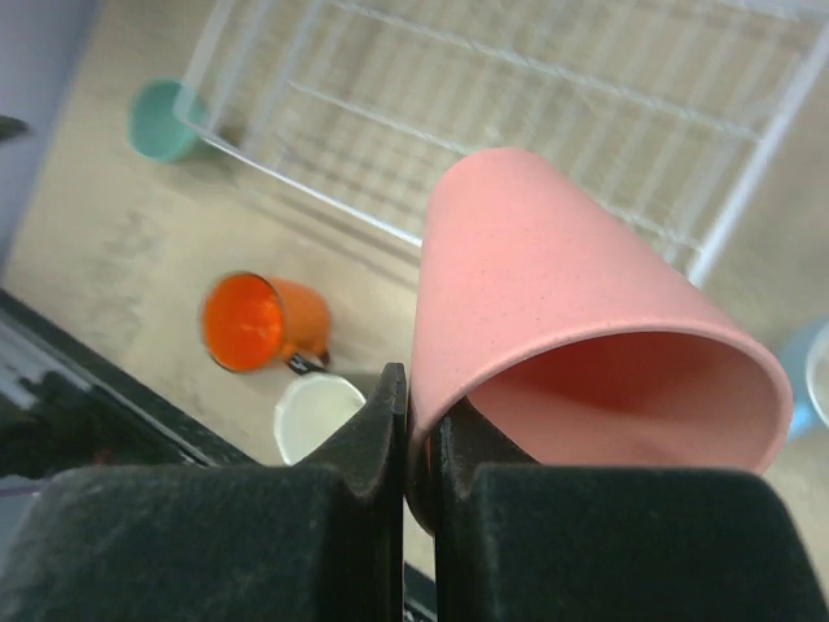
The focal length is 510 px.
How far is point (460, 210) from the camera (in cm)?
16.8
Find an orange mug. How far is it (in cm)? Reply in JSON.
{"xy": [261, 320], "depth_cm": 51.0}
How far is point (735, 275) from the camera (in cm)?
39.4
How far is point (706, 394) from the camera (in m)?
0.13
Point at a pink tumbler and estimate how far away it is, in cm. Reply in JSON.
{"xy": [553, 320], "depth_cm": 9.5}
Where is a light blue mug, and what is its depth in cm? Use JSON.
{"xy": [801, 355], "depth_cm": 31.1}
